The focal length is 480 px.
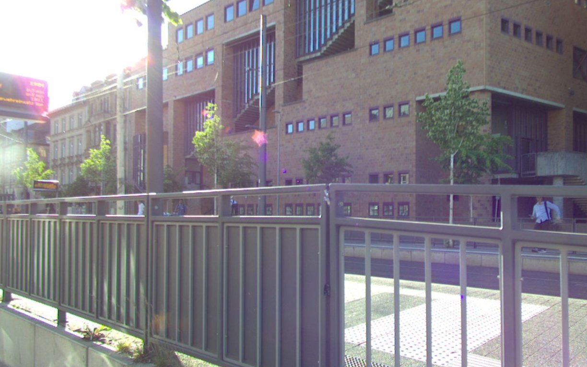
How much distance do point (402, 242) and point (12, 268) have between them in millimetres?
13299

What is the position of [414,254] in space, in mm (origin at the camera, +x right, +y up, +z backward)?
(3275, -1875, -12666)

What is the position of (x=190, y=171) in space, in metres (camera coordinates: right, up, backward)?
(-11.54, 1.31, -55.18)

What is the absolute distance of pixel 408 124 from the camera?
30496mm

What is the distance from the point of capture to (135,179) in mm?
54025

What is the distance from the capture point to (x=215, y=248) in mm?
19051

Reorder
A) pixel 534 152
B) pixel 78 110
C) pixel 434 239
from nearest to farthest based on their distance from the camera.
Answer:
pixel 434 239 → pixel 534 152 → pixel 78 110

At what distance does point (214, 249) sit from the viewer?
18.5 metres

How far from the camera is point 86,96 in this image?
220ft

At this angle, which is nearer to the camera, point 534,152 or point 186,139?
point 534,152

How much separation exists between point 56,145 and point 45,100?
71777mm

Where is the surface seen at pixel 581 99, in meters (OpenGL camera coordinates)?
(20.31, 5.76, -32.41)

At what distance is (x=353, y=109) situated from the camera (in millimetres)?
33885

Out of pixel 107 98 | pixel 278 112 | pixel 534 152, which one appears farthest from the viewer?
pixel 107 98

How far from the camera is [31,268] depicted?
431 centimetres

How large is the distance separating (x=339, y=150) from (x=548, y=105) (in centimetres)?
1429

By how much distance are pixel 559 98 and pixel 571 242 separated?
22.1 metres

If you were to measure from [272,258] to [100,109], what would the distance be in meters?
56.0

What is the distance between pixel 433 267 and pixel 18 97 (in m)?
9.54

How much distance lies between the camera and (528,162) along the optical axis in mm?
35082

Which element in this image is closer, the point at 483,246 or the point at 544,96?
the point at 483,246

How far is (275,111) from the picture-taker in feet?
130

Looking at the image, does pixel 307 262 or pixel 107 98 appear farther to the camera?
pixel 107 98
